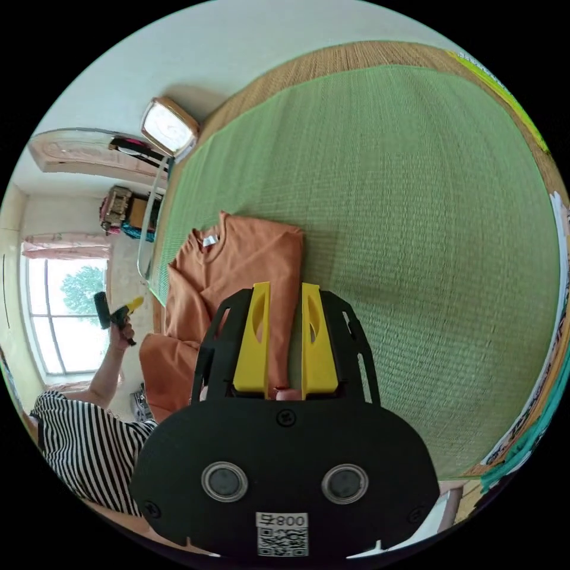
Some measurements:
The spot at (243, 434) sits 39 mm from the camera.
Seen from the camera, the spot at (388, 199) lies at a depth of 156 mm.
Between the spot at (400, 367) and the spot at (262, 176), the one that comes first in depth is the spot at (400, 367).
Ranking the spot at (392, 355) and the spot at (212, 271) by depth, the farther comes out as the spot at (212, 271).
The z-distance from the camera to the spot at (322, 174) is 203 mm.
